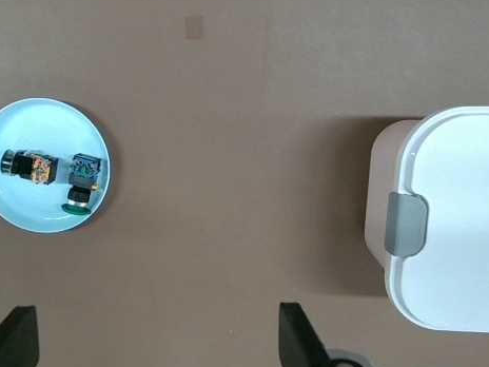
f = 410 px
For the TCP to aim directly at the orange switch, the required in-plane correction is 19.9 cm left and 1.8 cm up.
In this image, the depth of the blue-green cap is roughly 53.8 cm.
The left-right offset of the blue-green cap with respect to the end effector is 12.5 cm left.
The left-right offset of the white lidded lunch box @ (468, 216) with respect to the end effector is 29.2 cm right.
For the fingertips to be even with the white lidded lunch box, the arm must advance 24.1 cm.
